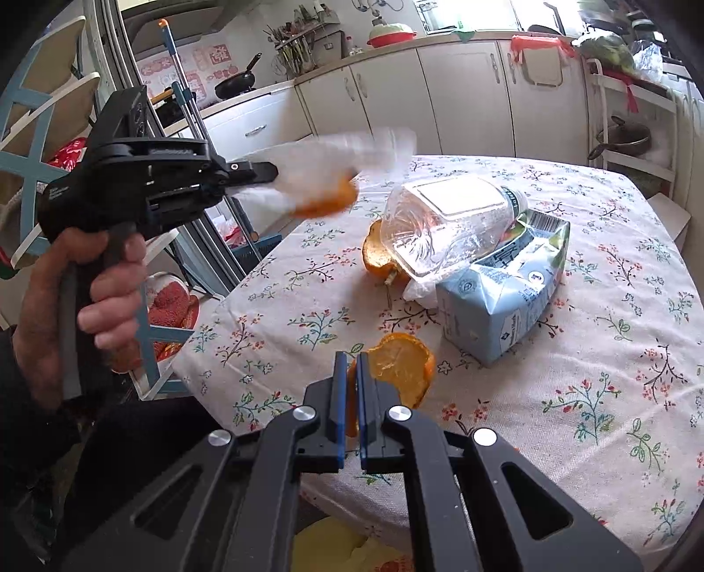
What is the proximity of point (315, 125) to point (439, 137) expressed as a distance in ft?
2.390

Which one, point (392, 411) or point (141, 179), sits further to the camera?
point (141, 179)

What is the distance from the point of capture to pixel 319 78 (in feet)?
3.622

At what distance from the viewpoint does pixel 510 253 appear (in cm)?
15.2

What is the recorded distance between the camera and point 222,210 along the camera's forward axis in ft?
3.491

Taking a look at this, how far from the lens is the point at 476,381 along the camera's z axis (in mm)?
141

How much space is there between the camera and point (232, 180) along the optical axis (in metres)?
0.171

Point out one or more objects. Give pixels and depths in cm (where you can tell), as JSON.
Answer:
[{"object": "clear plastic bottle", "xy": [449, 220]}, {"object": "blurred orange peel", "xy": [326, 200], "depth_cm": 19.0}, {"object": "pale blue carton", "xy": [506, 291], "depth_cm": 12.8}, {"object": "bag", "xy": [335, 163], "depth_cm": 18.0}]

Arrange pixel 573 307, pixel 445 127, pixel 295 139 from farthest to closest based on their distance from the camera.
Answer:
1. pixel 295 139
2. pixel 445 127
3. pixel 573 307

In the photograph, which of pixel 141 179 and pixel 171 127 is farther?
pixel 171 127

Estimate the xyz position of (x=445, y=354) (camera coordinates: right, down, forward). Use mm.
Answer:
(60, 38, 162)

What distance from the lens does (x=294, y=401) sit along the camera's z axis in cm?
16.7

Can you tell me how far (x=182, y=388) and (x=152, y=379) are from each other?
0.207 feet

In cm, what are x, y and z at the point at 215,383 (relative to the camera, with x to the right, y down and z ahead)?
(-11.2, 7.3, 19.4)

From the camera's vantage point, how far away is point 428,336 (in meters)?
0.176

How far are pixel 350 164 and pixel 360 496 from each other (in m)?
0.210

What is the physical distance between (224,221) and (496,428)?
1147 mm

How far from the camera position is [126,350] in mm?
130
